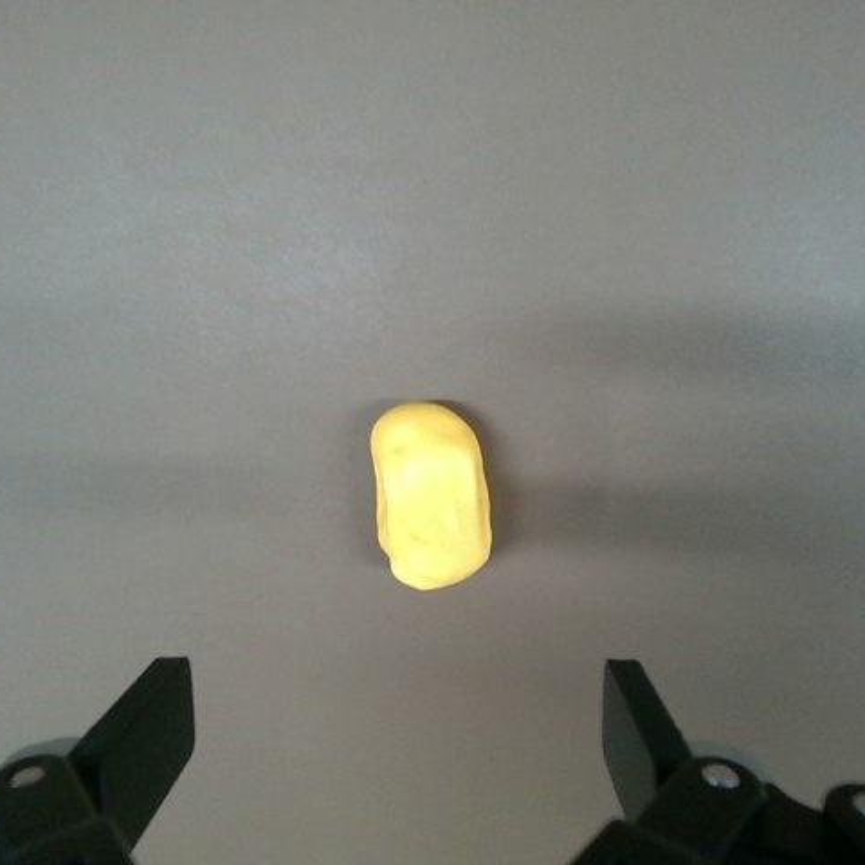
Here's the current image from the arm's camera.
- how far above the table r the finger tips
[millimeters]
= 201
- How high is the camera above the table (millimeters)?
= 351
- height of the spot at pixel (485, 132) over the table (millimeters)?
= 0
